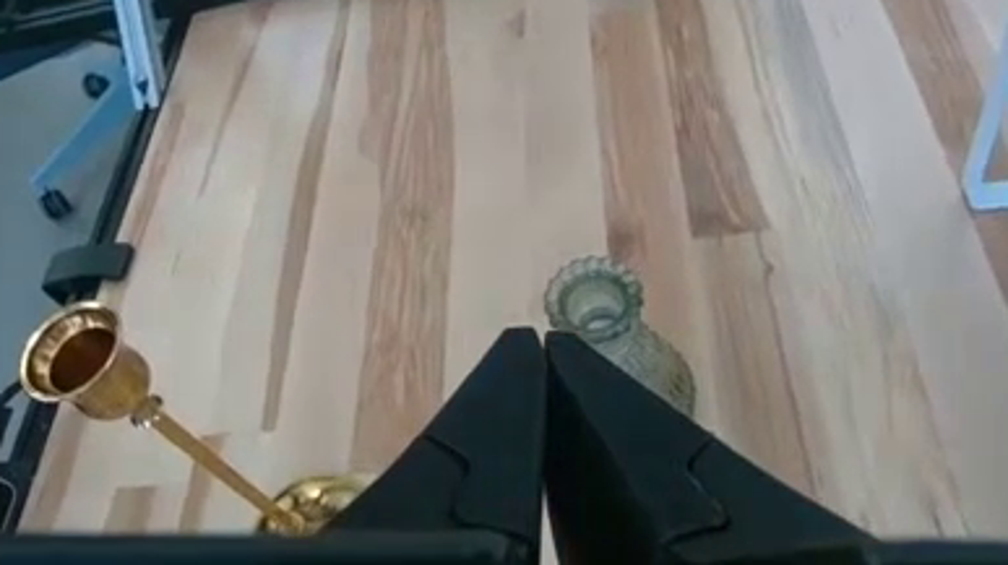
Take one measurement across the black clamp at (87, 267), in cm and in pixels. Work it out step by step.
Physical size ≈ 6.5 cm
Opposite edges: (41, 287), (132, 248)
Size in pixels = √((132 - 41)² + (287 - 248)²) = 99 px
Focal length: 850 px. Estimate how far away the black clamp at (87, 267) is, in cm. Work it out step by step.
Depth = focal length · physical size / size in pixels = 850 · 6.5 / 99 = 55.8 cm
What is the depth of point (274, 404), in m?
0.45
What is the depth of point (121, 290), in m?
0.53
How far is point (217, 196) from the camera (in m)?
0.56
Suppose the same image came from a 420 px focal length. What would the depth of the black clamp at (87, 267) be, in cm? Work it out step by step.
Depth = focal length · physical size / size in pixels = 420 · 6.5 / 99 = 27.6 cm
